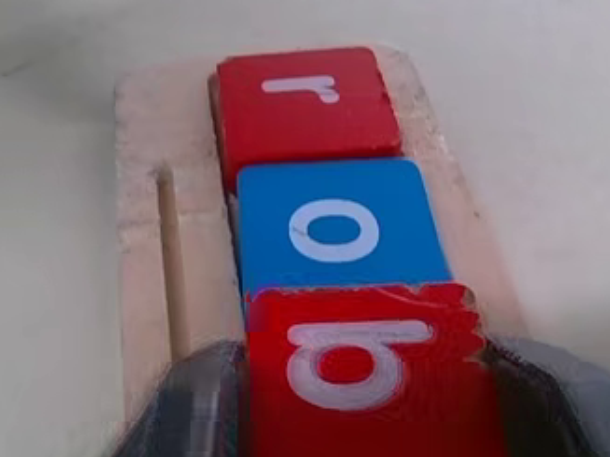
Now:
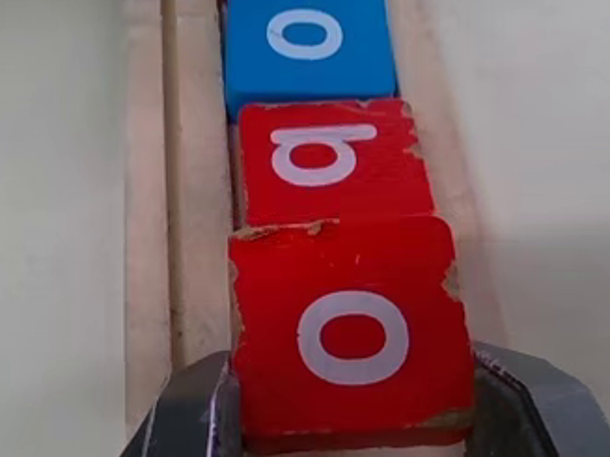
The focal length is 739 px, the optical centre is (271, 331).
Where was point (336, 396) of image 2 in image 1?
moved
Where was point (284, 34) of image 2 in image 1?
[309, 232]
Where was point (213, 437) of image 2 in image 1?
on the gripper
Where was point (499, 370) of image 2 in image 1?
on the gripper
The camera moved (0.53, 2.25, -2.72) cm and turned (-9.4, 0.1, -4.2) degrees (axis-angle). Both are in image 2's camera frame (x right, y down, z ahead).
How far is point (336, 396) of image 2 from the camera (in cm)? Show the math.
Same point in image 1: it moved, so can't triangulate
Depth by eye ≈ 9.1 cm
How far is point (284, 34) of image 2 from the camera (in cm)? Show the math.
Same point in image 1: (309, 232)
Lens distortion: small
Corrected for the turn = (309, 232) rotated by (9.4, -0.1, 4.2) degrees = (321, 108)
Disparity in y = 108 − 34 = 74 px
Pixels from centre = 108 − 331 = -223 px
Depth = (focal length × move down − pixels from centre × move ahead) ÷ disparity = (739 × 2.25 − (-223) × (-2.72)) ÷ 74 = (1662.75 − 606.56) ÷ 74 = 1056.19 ÷ 74 = 14.3 cm
